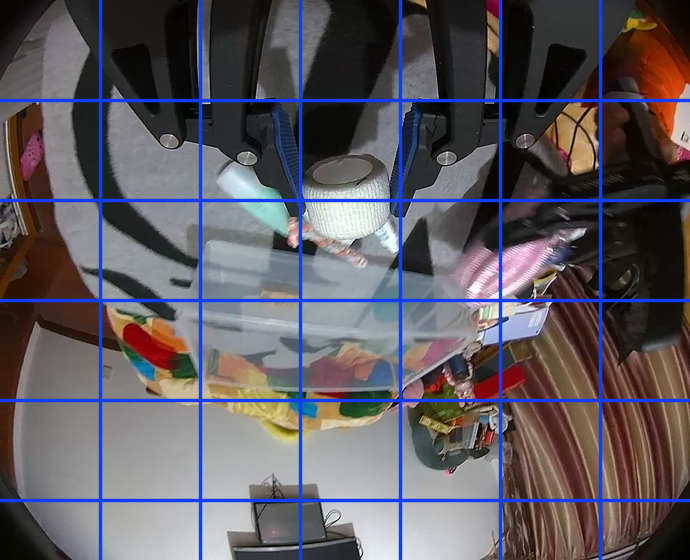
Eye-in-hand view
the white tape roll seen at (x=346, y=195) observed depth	96 mm.
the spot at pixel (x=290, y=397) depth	762 mm.
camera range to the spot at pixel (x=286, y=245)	214 mm.
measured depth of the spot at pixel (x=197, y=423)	1259 mm.
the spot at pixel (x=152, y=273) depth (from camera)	211 mm.
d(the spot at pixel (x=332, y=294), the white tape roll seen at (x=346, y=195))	122 mm.
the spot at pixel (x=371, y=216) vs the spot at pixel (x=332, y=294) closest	The spot at pixel (x=371, y=216).
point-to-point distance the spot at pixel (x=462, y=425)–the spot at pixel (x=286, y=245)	1891 mm.
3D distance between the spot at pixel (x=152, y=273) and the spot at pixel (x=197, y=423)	1592 mm.
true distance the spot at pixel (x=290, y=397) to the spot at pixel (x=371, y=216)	801 mm.
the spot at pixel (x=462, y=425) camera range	1519 mm.
